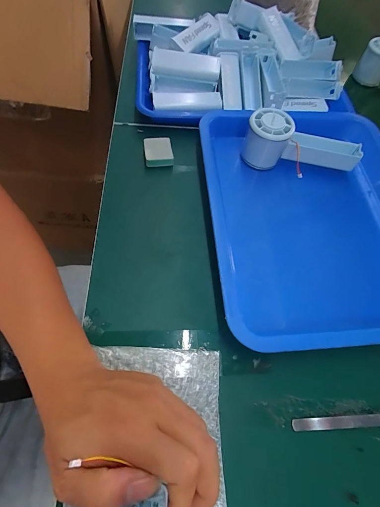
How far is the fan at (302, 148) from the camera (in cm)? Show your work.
Opposite edges: (247, 130), (361, 159)
Real size ≈ 15.7 cm
Apparent size = sqrt((361 - 247)^2 + (159 - 130)^2) = 118 px
Focal length ≈ 280 px
Distance from the camera = focal length * real size / apparent size = 280 * 15.7 / 118 = 37.3 cm
